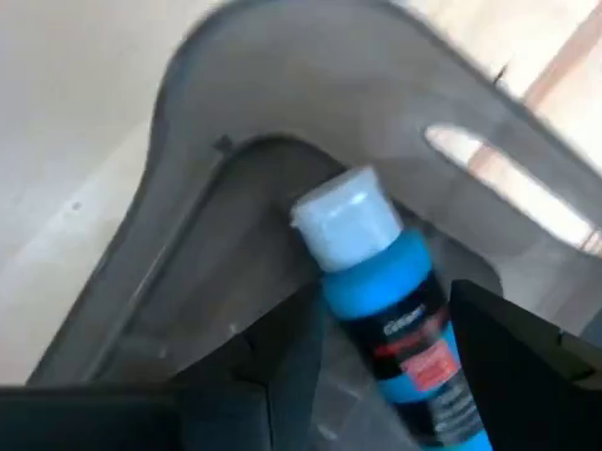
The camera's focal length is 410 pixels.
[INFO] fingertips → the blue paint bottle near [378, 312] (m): 0.007
